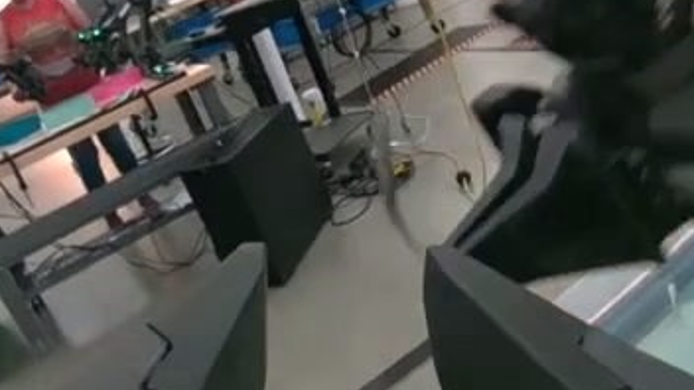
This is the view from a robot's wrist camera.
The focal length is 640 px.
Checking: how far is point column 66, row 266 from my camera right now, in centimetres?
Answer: around 283.7 cm
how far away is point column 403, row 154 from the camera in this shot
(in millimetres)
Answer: around 3254 mm
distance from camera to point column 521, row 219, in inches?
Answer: around 9.4 in
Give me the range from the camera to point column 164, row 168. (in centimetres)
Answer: around 253.0 cm
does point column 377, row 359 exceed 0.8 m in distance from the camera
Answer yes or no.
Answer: yes
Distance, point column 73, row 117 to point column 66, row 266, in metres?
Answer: around 0.698 m
